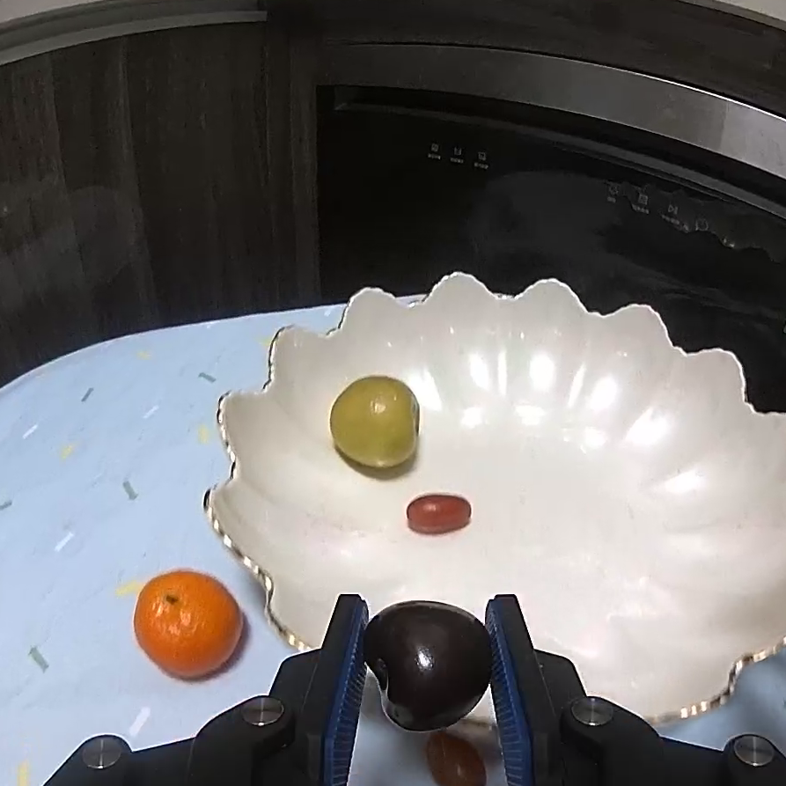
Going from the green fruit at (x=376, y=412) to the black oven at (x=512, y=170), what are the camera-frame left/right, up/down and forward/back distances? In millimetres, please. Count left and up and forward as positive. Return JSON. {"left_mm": -109, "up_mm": 257, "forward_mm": 183}
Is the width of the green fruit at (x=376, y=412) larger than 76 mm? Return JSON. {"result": false}
